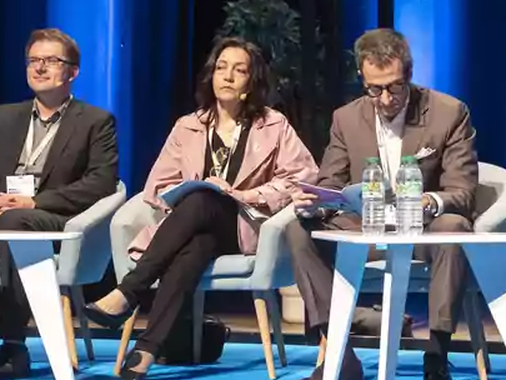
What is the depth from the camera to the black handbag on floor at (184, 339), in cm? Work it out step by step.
Opposite edges: (158, 360), (228, 329)
Real span parallel to the image plane: about 25.8 cm
Apparent span = sqrt((228 - 158)^2 + (360 - 329)^2) = 77 px
Focal length: about 1530 px
Depth = focal length * real span / apparent span = 1530 * 25.8 / 77 = 512.6 cm
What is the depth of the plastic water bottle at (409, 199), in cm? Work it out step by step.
Opposite edges: (406, 155), (411, 233)
Real span parallel to the image plane: about 19.2 cm
Apparent span = sqrt((411 - 406)^2 + (233 - 155)^2) = 78 px
Depth = focal length * real span / apparent span = 1530 * 19.2 / 78 = 376.6 cm
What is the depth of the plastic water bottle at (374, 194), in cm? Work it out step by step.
Opposite edges: (374, 157), (373, 233)
Real span parallel to the image plane: about 19.7 cm
Apparent span = sqrt((374 - 373)^2 + (233 - 157)^2) = 76 px
Depth = focal length * real span / apparent span = 1530 * 19.7 / 76 = 396.6 cm
